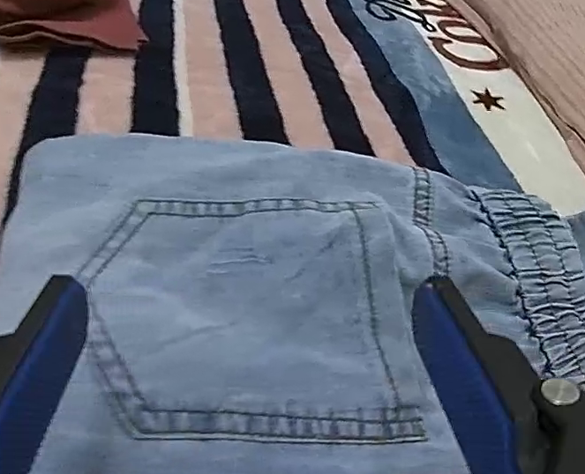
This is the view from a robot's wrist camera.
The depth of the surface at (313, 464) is 16.6 centimeters.
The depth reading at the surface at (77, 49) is 36.0 centimeters.
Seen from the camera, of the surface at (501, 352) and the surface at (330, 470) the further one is the surface at (330, 470).
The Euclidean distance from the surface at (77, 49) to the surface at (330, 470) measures 33.5 centimeters.
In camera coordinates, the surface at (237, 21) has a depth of 45.8 centimeters.
